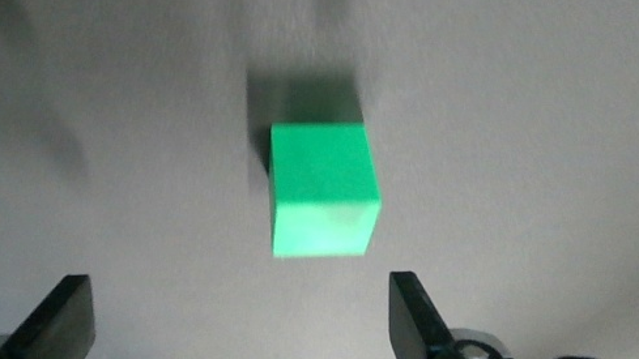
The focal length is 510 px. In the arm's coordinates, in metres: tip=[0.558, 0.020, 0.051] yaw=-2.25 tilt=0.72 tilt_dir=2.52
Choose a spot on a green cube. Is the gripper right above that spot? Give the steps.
Green cube: pixel (324, 182)
Spot straight below the gripper: (240, 164)
Gap right in the image: about 0.029 m
Gap up in the image: about 0.021 m (as if seen from straight overhead; perspective puts the point's pixel below the landing spot)
Image right, in the arm's axes = (cos(yaw), sin(yaw)) = (cos(-2.25), sin(-2.25)) = (-0.628, -0.778)
Image up, in the arm's axes = (-sin(yaw), cos(yaw)) = (0.778, -0.628)
Move = gap right * image right + gap up * image up = 0.029 * (-0.628, -0.778) + 0.021 * (0.778, -0.628) = (-0.002, -0.036) m
New position = tip + move = (0.558, 0.020) + (-0.002, -0.036) = (0.556, -0.016) m
Distance to move = sqrt((-0.002)^2 + (-0.036)^2) = 0.036 m
Lined up (within 0.02 m)? 0.036 >= 0.02, so no
